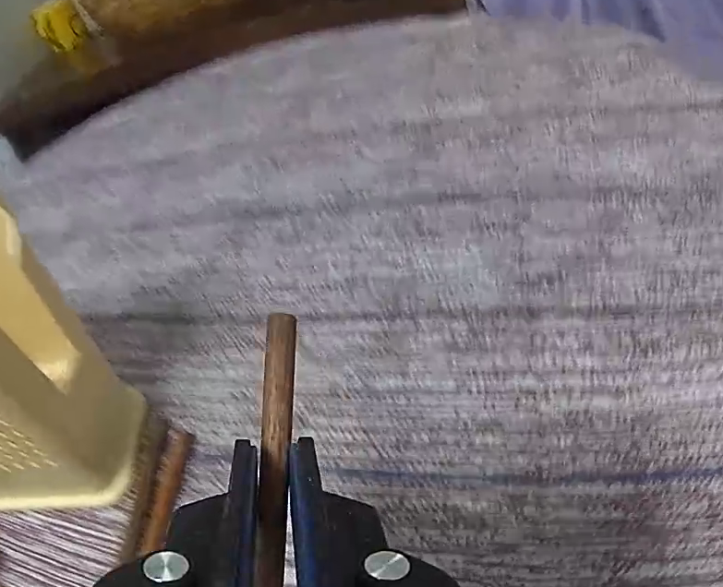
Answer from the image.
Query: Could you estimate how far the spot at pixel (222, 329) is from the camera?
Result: The spot at pixel (222, 329) sits about 27 cm away.
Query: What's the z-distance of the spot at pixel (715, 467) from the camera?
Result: The camera is 17 cm from the spot at pixel (715, 467).
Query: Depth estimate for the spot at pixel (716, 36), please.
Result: Roughly 59 cm.
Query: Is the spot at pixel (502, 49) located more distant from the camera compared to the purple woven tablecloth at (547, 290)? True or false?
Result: true
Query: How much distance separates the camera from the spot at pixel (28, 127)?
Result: The depth is 78 cm.
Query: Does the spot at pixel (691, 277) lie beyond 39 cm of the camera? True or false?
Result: false
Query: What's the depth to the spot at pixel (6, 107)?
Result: It's 77 cm away.
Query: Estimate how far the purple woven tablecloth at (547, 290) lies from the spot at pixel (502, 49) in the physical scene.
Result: Estimated: 26 cm.
